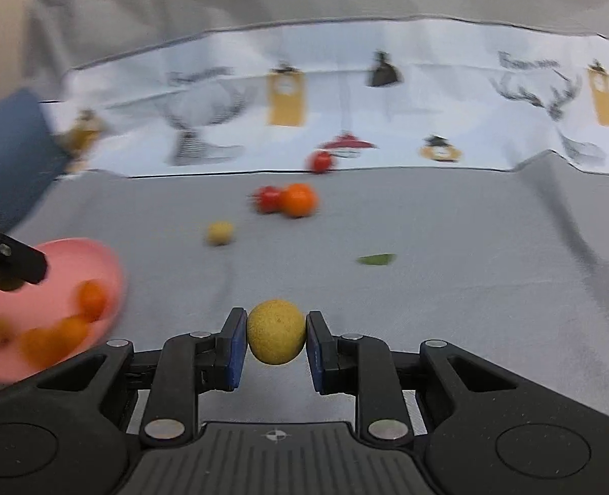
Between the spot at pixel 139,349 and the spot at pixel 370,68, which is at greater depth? The spot at pixel 370,68.
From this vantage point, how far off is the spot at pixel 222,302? About 13.3in.
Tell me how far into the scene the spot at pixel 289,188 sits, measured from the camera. About 16.5in.
